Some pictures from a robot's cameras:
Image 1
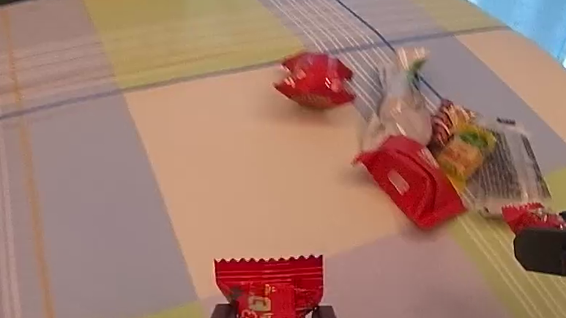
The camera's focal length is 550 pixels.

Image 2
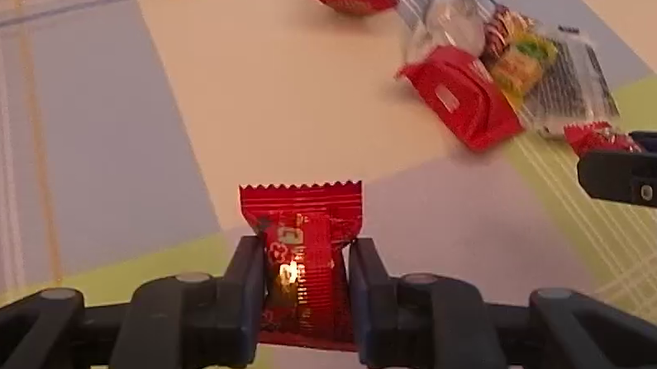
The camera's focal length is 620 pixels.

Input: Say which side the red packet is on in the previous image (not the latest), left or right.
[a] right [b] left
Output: [a] right
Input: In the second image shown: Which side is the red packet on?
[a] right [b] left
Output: [a] right
